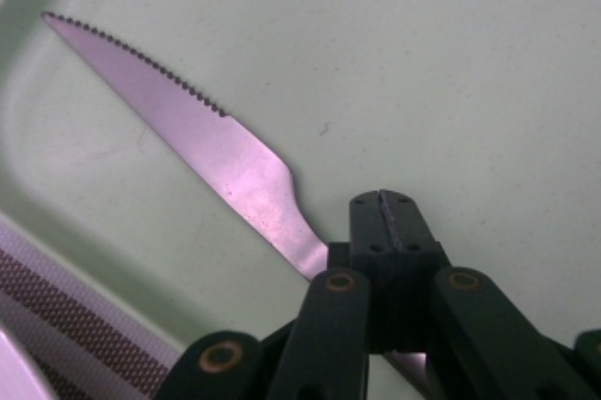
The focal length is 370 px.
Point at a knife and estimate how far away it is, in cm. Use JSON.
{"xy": [210, 148], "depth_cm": 11.7}
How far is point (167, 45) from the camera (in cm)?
12.1
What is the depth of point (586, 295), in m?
0.106
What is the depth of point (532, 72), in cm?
11.1
